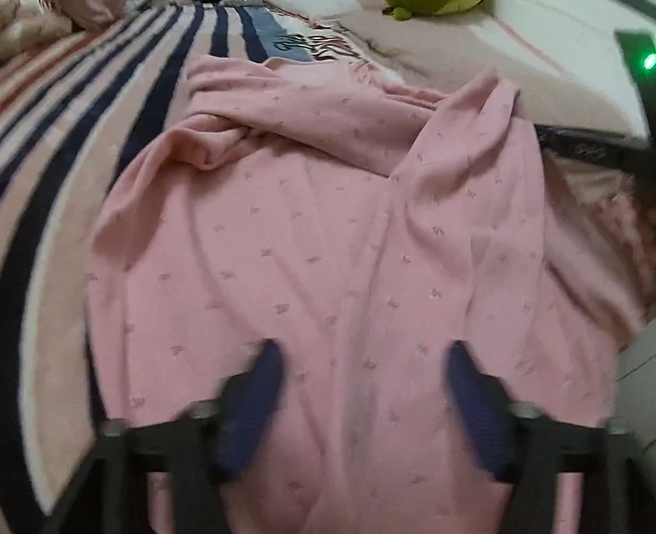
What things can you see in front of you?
A pink patterned cloth, striped bedding, a dark device with a light, part of a yellow-green object and two gripper jaws.
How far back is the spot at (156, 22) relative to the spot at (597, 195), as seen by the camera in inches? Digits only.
13.4
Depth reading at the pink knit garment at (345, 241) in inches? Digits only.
6.5
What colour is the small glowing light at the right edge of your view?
Green
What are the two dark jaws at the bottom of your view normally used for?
Gripping and holding objects
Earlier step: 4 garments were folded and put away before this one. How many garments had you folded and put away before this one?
4 garments
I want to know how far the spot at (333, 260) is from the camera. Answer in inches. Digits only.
6.2
